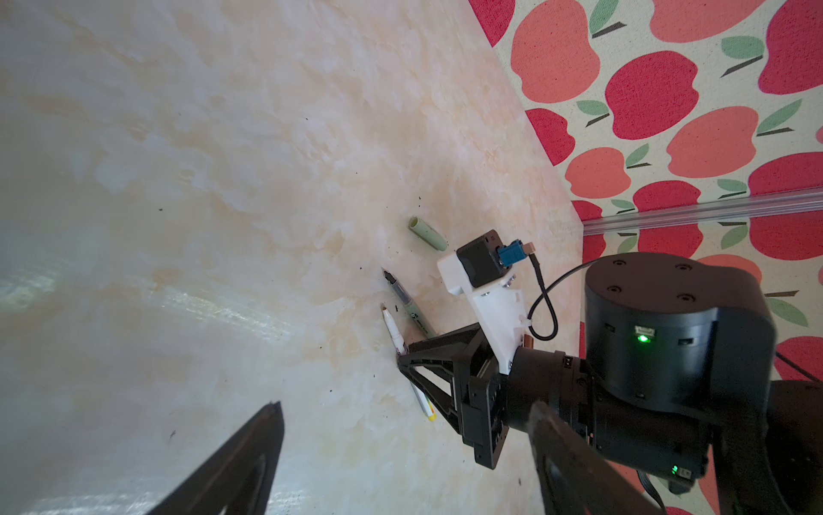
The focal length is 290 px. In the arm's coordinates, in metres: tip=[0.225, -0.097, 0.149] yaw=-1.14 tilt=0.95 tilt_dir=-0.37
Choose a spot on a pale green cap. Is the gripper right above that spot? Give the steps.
Pale green cap: at (427, 233)
Where the gripper would land: (251, 356)
Offset right in the image ≈ 0.169 m
Offset up in the image ≈ 0.100 m
Image right, in the arm's axes = (cos(yaw), sin(yaw)) = (cos(-1.14), sin(-1.14)) = (0.418, -0.909)
Image up, in the arm's axes = (-sin(yaw), cos(yaw)) = (0.909, 0.418)
Move = offset right · image right + offset up · image up = 0.169 · (0.418, -0.909) + 0.100 · (0.909, 0.418) = (0.162, -0.112) m
New position = tip + move = (0.225, -0.097) + (0.162, -0.112) = (0.387, -0.209) m
Distance to move = √(0.162² + (-0.112)²) = 0.197 m
Lined up (within 0.02 m)? 0.197 ≥ 0.02, so no
